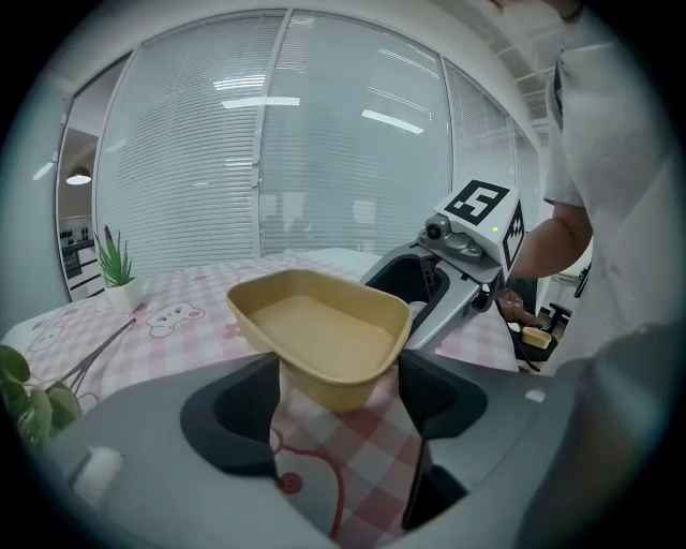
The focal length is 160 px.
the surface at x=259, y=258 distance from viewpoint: 48.2 centimeters.
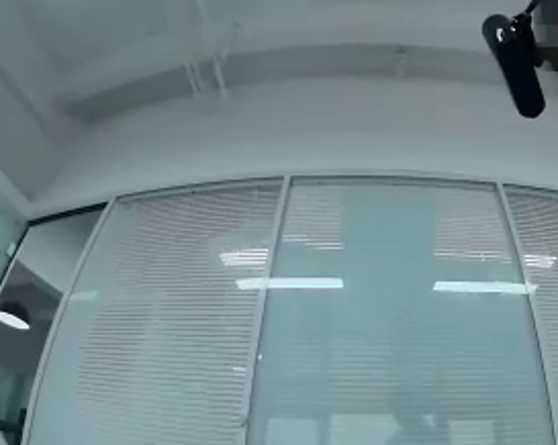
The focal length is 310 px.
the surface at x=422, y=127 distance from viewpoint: 183.2 centimeters.
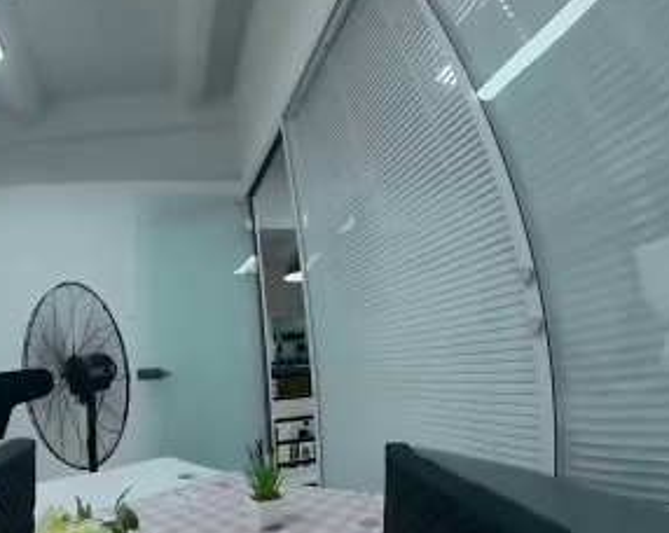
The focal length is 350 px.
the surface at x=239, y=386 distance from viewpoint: 228.8 centimeters.
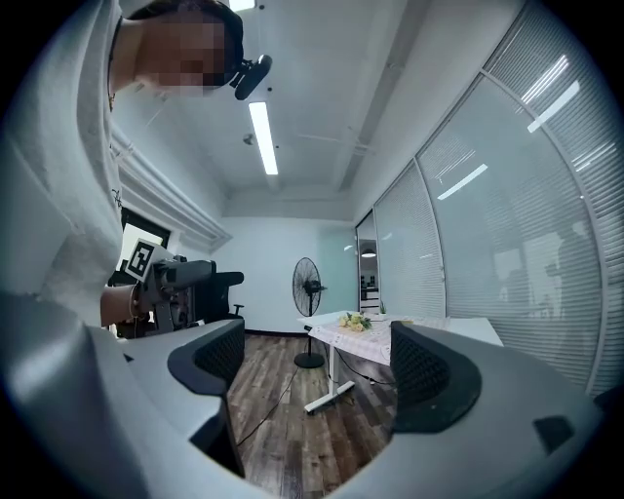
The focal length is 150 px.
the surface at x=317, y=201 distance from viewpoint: 334.2 centimeters.
